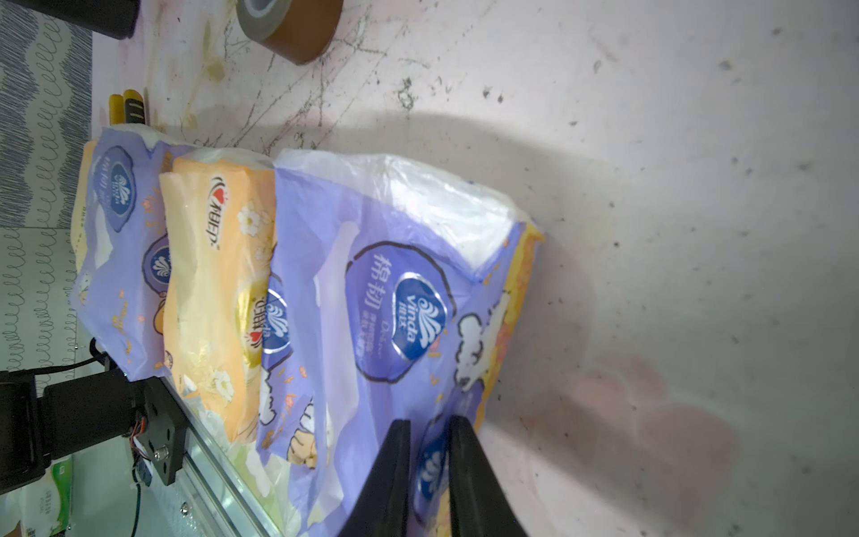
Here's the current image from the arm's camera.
The lateral move that lines the hand up with the brown tape roll is 66 millimetres left.
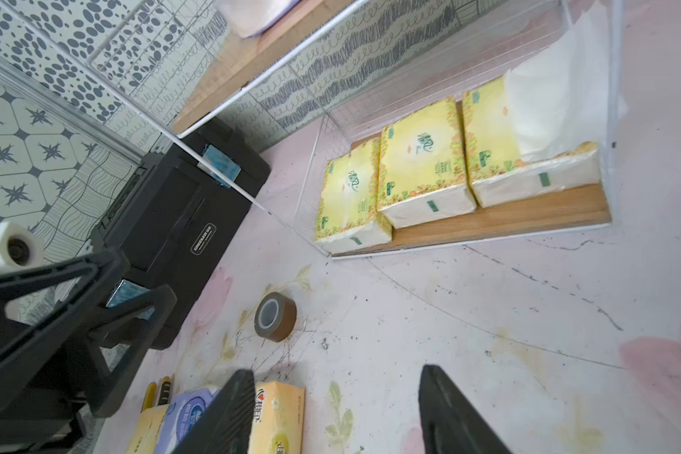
The lateral move that lines the hand up with the small brown tape roll is 79 millimetres left.
